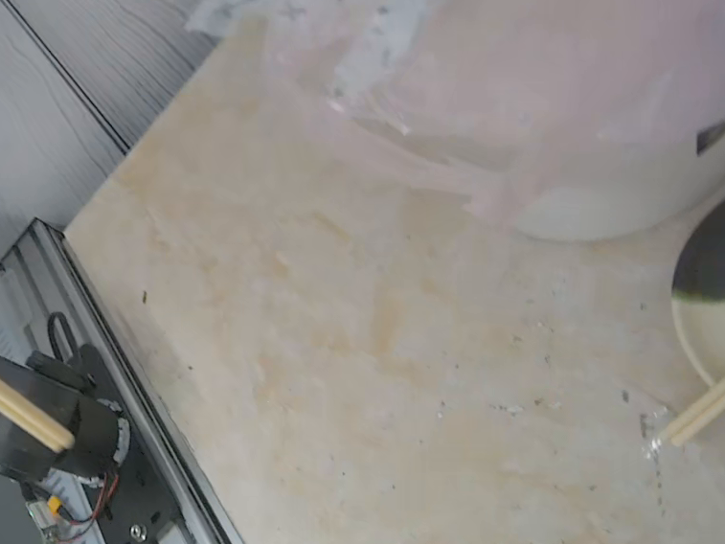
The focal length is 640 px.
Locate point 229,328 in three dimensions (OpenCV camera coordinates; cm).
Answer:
(-11.0, 4.4, 53.0)

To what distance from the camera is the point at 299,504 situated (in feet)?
1.50

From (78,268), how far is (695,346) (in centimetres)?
51.4

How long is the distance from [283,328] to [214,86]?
269 millimetres

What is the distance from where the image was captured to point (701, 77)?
28.9cm

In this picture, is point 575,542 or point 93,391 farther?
point 93,391

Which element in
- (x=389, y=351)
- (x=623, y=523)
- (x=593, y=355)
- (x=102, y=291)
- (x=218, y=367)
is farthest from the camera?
(x=102, y=291)

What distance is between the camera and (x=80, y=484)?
1.686ft

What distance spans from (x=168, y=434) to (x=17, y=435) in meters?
0.14

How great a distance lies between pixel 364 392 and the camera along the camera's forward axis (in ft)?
1.54

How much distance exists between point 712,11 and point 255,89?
417 millimetres

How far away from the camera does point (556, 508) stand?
41.1cm

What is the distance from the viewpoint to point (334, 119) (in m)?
0.33

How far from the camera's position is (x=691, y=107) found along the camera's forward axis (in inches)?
11.76

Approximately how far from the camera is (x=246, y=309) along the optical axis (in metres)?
0.53

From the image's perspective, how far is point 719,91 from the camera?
0.29m

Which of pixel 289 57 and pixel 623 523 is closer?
pixel 289 57

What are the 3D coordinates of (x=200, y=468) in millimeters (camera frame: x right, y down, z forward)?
(-127, 146, 501)

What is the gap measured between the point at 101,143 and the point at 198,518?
1.371ft

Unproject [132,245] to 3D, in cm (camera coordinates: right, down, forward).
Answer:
(-22.5, -2.3, 60.9)

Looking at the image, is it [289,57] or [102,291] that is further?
[102,291]

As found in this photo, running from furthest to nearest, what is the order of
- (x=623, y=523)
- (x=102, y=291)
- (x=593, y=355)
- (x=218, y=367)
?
1. (x=102, y=291)
2. (x=218, y=367)
3. (x=593, y=355)
4. (x=623, y=523)

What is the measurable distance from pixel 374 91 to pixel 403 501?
0.25 m
